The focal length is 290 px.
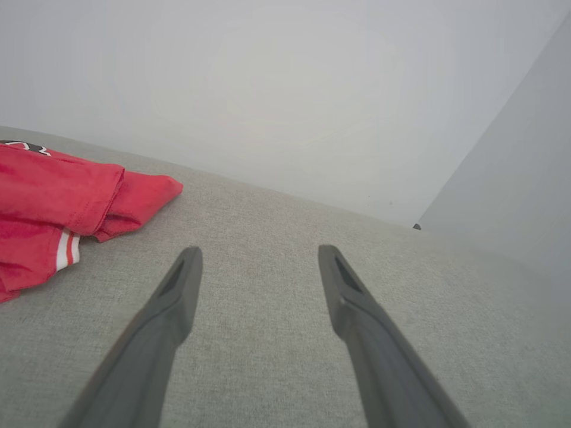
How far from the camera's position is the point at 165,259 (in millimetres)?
258

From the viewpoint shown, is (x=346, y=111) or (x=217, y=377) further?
(x=346, y=111)

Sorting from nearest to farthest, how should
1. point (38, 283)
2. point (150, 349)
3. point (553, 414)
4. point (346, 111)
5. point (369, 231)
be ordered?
point (150, 349), point (38, 283), point (553, 414), point (369, 231), point (346, 111)

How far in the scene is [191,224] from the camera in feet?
1.016

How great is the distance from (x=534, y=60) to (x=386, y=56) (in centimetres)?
33.8

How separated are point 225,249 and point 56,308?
5.87 inches

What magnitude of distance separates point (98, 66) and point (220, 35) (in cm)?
24.5

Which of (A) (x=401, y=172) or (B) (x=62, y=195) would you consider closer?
(B) (x=62, y=195)

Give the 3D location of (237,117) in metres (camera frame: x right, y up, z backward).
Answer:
(-0.103, 0.206, -0.631)

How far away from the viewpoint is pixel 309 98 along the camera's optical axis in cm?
63.1

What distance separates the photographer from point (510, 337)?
0.349 metres

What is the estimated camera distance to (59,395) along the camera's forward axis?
152 mm

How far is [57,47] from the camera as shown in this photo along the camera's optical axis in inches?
20.35

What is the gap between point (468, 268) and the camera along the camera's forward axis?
1.507 ft

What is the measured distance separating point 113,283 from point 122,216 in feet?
0.195

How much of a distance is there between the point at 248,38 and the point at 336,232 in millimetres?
407

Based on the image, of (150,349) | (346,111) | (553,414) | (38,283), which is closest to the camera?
(150,349)

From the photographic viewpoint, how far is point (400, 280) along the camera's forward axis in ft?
1.191

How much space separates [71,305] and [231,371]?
124mm

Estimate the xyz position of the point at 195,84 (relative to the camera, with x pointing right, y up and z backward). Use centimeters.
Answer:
(-18.0, 26.1, -58.6)

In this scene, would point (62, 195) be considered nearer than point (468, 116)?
Yes

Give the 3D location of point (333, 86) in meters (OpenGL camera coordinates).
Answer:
(0.099, 0.265, -0.625)

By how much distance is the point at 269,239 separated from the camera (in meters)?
0.337
